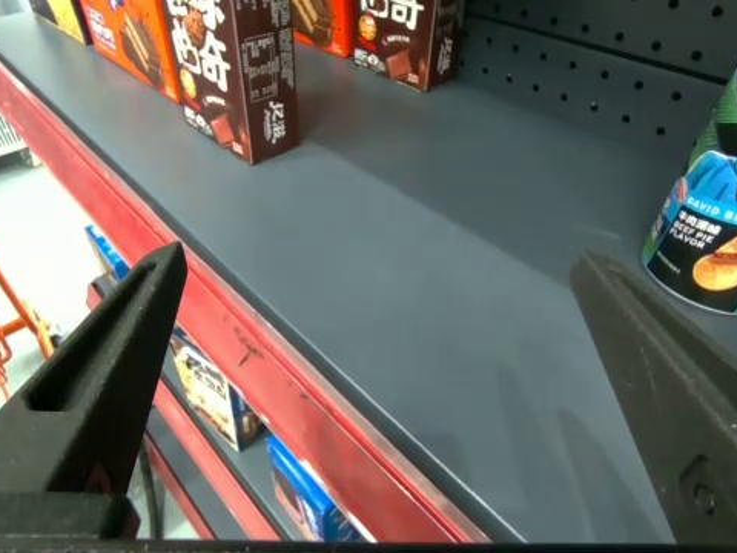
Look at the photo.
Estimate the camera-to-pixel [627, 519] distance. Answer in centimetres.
Close to 19.7 cm.
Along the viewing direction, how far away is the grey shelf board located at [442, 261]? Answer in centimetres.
29.6 cm.
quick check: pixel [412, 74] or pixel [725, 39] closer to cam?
Should be pixel [725, 39].
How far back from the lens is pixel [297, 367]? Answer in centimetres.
Depth: 25.6 cm.
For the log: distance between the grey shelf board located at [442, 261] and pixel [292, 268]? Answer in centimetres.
Looks like 8.7 cm.
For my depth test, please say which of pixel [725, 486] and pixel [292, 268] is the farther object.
Pixel [292, 268] is the more distant one.
